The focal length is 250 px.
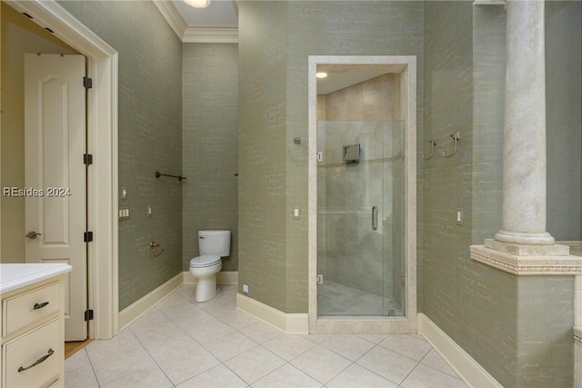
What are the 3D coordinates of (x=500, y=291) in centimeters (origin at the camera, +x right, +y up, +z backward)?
(127, -59, -153)

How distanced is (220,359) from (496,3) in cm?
323

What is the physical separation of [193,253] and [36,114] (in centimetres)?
225

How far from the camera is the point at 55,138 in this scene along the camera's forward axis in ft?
7.12

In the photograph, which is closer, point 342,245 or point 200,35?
point 342,245

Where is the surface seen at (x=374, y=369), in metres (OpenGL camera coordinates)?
(0.61, -1.29, -1.85)

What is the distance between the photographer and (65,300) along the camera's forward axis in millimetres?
2180

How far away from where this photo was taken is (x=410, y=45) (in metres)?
2.35

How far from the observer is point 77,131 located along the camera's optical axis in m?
2.19

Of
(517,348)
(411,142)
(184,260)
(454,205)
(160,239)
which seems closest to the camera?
(517,348)

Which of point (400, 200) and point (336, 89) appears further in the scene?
point (336, 89)

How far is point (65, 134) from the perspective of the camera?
85.8 inches

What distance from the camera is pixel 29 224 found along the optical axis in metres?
2.13

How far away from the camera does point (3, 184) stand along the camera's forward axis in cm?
210

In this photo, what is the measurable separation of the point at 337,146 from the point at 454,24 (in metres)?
1.32

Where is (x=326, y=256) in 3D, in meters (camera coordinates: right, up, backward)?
(0.37, -0.64, -2.56)

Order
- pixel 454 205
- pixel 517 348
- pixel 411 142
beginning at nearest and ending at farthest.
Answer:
pixel 517 348 < pixel 454 205 < pixel 411 142

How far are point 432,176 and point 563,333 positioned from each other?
126 centimetres

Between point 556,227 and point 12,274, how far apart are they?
3.29m

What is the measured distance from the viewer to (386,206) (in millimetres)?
2615

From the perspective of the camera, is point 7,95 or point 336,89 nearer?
point 7,95

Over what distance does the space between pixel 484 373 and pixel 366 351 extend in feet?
2.59

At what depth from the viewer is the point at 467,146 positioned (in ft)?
5.90
